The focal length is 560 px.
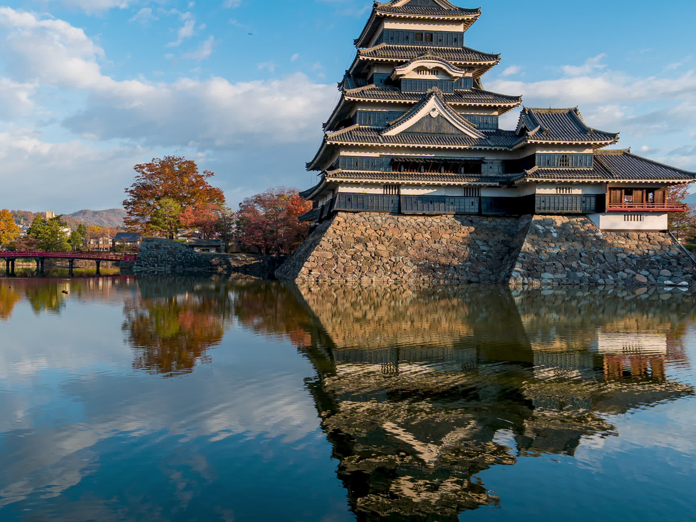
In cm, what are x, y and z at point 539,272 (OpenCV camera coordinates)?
(1035, 62, 3177)

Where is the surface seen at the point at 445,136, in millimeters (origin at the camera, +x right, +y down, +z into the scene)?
(5909, -7726, 35121)

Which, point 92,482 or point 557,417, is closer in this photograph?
point 92,482

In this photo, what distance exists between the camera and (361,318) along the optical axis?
17.8m

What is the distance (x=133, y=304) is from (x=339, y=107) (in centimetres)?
2169

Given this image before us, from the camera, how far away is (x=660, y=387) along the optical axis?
32.5ft

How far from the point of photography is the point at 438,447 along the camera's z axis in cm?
681

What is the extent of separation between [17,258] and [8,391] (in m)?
44.7

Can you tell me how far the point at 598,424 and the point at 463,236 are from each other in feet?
90.7

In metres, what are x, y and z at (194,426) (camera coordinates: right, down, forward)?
(-2.06, 2.21, 7.37)

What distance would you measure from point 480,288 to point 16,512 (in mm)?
25923

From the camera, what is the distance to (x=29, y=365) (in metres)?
10.6

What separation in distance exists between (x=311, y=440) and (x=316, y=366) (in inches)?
158

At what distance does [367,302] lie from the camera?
2250 centimetres

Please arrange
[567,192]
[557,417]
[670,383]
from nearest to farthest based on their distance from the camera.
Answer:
1. [557,417]
2. [670,383]
3. [567,192]

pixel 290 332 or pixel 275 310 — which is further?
pixel 275 310

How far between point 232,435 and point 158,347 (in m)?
6.56

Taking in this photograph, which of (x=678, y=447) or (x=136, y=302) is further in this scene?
(x=136, y=302)

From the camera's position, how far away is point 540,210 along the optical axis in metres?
34.6

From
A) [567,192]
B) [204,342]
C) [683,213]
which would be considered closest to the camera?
[204,342]

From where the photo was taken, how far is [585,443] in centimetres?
715

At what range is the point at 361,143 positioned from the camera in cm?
3359

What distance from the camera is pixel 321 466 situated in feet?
20.3
